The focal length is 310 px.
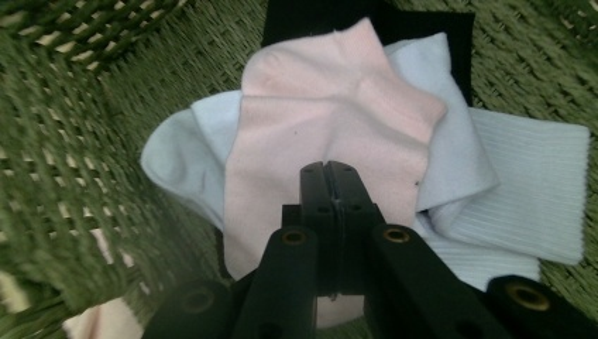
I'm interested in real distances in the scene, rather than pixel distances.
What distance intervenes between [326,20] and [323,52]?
4.3 centimetres

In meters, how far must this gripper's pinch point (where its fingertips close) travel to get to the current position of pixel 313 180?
0.016

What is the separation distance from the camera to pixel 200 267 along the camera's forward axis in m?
0.181

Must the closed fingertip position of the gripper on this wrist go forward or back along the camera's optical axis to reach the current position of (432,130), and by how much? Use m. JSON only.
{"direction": "forward", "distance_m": 0.024}

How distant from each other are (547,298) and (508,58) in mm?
162

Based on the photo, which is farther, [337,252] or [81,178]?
[81,178]

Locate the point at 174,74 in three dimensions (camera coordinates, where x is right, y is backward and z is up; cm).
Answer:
(-8.2, -20.2, 6.3)

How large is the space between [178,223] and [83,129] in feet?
0.239

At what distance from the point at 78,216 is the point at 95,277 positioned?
27 millimetres

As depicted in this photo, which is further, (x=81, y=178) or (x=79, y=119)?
(x=79, y=119)

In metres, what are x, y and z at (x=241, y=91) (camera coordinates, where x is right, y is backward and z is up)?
(-0.027, -0.145, 0.037)

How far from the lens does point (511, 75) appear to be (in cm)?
17.0

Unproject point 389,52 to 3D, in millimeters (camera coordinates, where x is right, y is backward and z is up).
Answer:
(48, -159, 60)

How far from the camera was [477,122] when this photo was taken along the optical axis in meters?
0.160

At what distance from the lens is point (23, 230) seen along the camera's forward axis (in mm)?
97

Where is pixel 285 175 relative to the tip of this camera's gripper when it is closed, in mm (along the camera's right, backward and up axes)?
(-14, -15, 4)

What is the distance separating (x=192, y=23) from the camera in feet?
0.664

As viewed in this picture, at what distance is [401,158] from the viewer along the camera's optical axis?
12.0cm

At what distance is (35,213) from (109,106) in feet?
0.381

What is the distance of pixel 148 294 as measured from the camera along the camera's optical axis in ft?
0.420

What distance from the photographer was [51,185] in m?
0.118

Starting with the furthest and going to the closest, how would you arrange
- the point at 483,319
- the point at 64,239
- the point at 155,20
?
1. the point at 155,20
2. the point at 64,239
3. the point at 483,319

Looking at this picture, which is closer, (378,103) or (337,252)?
(337,252)

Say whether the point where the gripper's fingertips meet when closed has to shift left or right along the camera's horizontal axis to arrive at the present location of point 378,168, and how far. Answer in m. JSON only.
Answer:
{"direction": "right", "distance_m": 0.023}

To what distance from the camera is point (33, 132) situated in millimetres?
127

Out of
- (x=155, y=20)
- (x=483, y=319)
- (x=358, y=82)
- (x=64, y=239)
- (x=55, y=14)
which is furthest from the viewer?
(x=155, y=20)

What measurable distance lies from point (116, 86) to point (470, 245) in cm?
23.6
